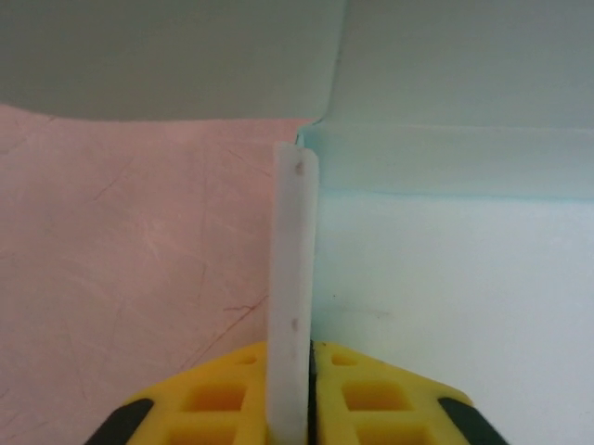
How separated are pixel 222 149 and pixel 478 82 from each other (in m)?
0.08

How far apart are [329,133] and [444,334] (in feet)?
0.21

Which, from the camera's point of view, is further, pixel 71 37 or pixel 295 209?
pixel 71 37

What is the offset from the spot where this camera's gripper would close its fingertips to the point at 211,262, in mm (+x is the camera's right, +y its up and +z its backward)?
(-23, 24, -8)

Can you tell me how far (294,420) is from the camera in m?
0.06

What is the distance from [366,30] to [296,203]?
72 mm

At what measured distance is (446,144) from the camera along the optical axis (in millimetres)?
101

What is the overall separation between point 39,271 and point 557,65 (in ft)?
0.52

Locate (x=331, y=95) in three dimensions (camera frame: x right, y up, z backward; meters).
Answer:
(0.012, 0.037, -0.105)

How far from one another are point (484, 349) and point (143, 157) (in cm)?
10.9

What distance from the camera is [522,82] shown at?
0.10 meters

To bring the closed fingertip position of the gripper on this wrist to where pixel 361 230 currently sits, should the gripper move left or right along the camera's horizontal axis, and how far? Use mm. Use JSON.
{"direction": "right", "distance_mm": 19}

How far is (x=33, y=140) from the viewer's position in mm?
106

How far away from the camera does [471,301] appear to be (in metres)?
0.10

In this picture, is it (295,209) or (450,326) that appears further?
(450,326)

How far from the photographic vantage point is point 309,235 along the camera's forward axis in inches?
2.53

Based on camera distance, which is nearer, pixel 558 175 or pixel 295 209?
pixel 295 209

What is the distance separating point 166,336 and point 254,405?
1.83 inches

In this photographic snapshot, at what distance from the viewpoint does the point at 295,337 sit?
0.203 ft

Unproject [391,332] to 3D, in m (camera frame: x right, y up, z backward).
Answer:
(0.027, -0.030, -0.099)

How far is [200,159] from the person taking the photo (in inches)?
4.09

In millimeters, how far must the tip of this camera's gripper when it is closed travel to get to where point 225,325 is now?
21

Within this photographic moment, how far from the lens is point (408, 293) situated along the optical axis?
0.10 m

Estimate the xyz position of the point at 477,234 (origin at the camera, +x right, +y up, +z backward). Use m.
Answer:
(0.052, -0.003, -0.101)
